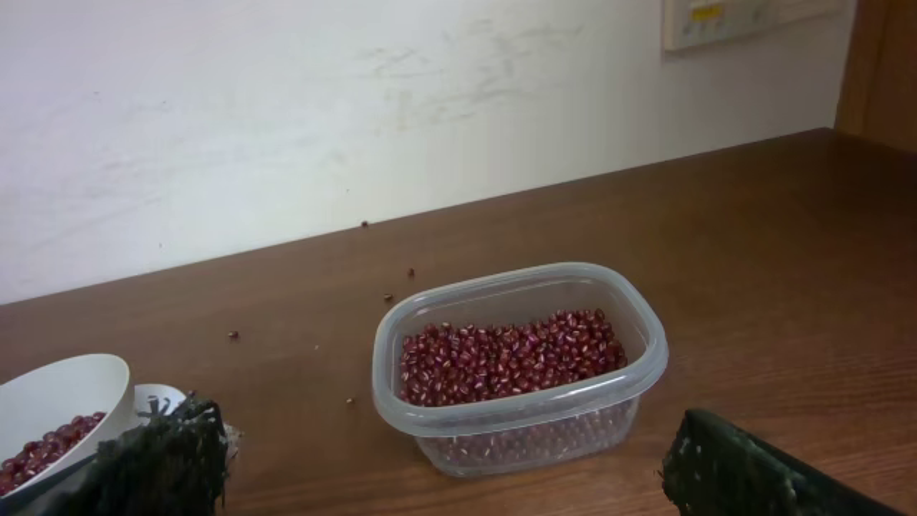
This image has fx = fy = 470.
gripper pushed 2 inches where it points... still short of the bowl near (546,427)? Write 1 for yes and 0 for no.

1

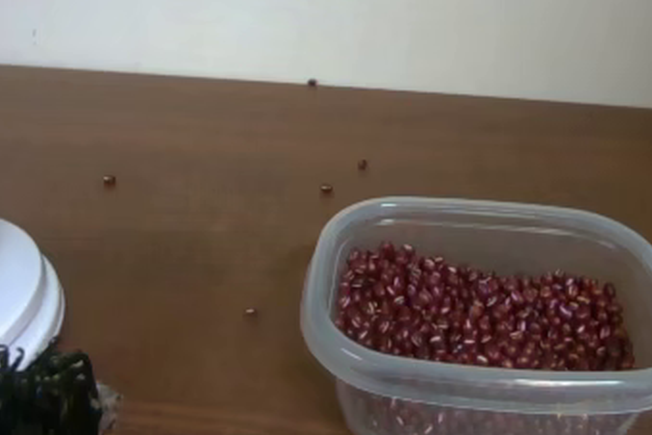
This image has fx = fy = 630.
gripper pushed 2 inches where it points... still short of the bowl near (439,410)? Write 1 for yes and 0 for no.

1

